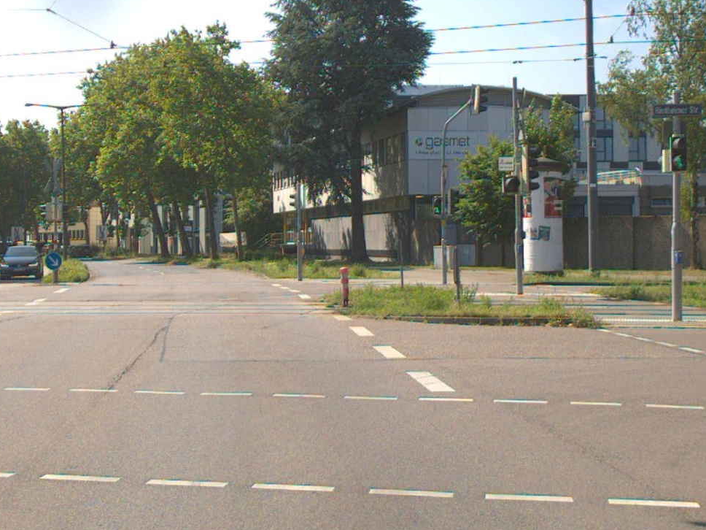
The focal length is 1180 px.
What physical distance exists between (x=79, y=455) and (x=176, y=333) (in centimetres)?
990

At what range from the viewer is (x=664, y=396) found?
11349 mm

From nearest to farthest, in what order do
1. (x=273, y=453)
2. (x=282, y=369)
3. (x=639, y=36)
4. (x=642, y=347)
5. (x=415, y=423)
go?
(x=273, y=453)
(x=415, y=423)
(x=282, y=369)
(x=642, y=347)
(x=639, y=36)

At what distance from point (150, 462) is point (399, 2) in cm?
6050

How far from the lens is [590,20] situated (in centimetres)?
3971

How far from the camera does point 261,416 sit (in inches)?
397

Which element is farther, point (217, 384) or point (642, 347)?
point (642, 347)

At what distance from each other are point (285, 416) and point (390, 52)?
185 ft

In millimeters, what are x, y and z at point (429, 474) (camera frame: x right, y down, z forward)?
(492, 1282, 7685)

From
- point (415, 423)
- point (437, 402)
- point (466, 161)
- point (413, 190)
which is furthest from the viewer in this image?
point (413, 190)

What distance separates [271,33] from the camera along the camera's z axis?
70340 mm

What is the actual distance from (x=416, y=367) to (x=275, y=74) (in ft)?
180

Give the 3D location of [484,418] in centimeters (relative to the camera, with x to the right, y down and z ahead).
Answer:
(110, 122, 994)

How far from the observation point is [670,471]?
7874mm

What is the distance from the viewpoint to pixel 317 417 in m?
10.1

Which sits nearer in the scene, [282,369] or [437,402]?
[437,402]

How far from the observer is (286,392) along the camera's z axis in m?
11.5

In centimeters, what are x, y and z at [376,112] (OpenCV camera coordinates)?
(132, -806, 6540)

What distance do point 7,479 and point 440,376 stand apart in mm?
6481

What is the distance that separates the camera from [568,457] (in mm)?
8339

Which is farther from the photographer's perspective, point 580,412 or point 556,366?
point 556,366

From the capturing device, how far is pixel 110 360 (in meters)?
14.4

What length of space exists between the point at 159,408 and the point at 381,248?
2513 inches
